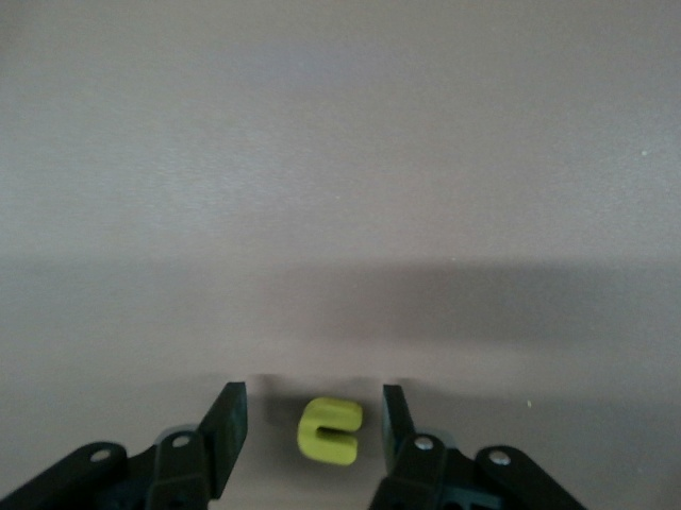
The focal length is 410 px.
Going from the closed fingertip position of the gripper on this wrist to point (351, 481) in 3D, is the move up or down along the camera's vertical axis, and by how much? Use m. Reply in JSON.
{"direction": "down", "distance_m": 0.034}

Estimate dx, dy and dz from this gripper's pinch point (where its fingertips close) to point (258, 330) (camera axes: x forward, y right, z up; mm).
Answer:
(6, -24, 29)

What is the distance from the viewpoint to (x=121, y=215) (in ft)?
0.565

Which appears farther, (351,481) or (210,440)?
(351,481)

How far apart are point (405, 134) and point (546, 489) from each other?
0.407 ft

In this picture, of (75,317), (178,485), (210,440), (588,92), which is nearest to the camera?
(178,485)

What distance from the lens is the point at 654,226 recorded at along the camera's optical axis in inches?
6.12

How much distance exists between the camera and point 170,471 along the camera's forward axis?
4.03 inches

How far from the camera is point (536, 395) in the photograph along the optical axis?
0.531 ft

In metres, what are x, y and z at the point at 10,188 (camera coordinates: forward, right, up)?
(0.176, -0.143, 0.029)

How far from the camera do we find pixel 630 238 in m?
0.156

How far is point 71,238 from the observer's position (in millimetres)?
174

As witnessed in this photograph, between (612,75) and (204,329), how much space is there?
18.9cm

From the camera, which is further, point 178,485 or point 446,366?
point 446,366

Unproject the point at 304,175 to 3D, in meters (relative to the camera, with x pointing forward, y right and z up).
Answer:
(0.165, -0.015, 0.032)

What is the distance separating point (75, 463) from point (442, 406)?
0.124m

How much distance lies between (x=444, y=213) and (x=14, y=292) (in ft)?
0.612

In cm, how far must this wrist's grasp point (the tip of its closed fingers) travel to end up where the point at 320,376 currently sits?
1.2

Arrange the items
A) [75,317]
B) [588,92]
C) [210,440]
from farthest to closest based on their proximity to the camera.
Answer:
[75,317], [588,92], [210,440]

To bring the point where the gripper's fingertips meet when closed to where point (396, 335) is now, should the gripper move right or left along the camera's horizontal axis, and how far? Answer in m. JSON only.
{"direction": "right", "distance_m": 0.032}

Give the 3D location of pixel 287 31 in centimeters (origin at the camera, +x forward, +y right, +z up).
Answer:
(16.3, -2.2, 9.0)

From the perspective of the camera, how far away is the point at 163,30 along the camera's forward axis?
167 millimetres

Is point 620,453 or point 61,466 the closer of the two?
point 61,466

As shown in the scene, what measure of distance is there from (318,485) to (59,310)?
0.439ft

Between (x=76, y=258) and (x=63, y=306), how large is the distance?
22mm

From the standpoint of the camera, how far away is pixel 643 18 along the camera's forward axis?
0.500 ft

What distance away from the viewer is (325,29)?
0.162 metres
